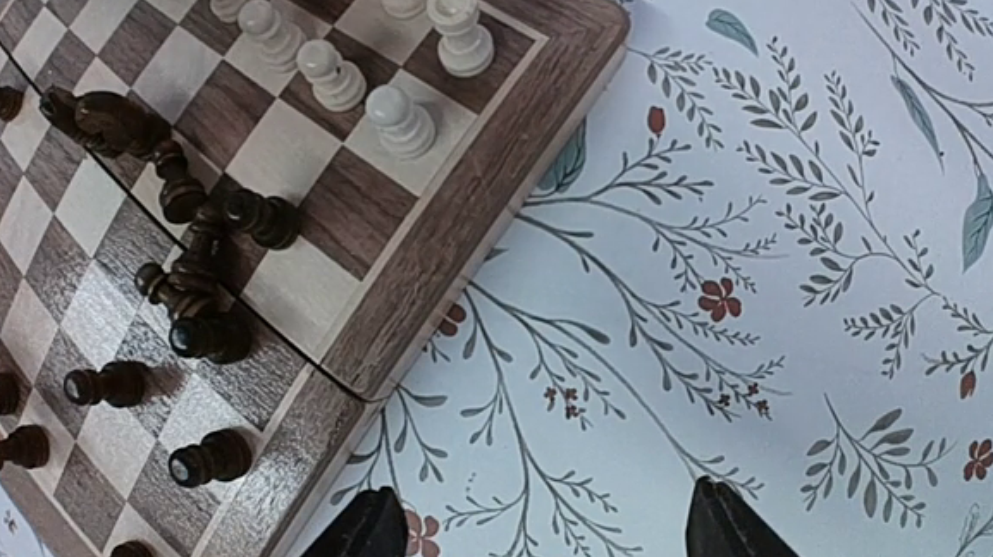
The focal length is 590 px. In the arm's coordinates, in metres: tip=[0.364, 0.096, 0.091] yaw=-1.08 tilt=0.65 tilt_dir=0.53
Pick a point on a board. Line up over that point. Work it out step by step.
Board: pixel (346, 305)
Spot straight below the gripper: (549, 437)
Offset right in the image ≈ -0.056 m
Offset up in the image ≈ 0.041 m
Image right, in the arm's axes = (cos(yaw), sin(yaw)) = (cos(-1.08), sin(-1.08)) = (0.471, -0.882)
Image up, in the arm's axes = (-sin(yaw), cos(yaw)) = (0.882, 0.471)
Move = offset right × image right + offset up × image up = -0.056 × (0.471, -0.882) + 0.041 × (0.882, 0.471) = (0.010, 0.069) m
Target = tip + move = (0.364, 0.096) + (0.010, 0.069) = (0.374, 0.165) m
Distance to move = √(0.010² + 0.069²) = 0.070 m
Lined up before moving (within 0.02 m)? 0.070 ≥ 0.02, so no
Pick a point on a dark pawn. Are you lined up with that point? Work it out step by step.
Dark pawn: pixel (219, 456)
Spot straight below the gripper: (549, 437)
Offset right in the image ≈ -0.094 m
Offset up in the image ≈ -0.003 m
Image right, in the arm's axes = (cos(yaw), sin(yaw)) = (cos(-1.08), sin(-1.08)) = (0.471, -0.882)
Image up, in the arm's axes = (-sin(yaw), cos(yaw)) = (0.882, 0.471)
Move = offset right × image right + offset up × image up = -0.094 × (0.471, -0.882) + (-0.003) × (0.882, 0.471) = (-0.047, 0.081) m
Target = tip + move = (0.364, 0.096) + (-0.047, 0.081) = (0.317, 0.177) m
Distance to move = √((-0.047)² + 0.081²) = 0.094 m
Lined up (within 0.02 m)? 0.094 ≥ 0.02, so no
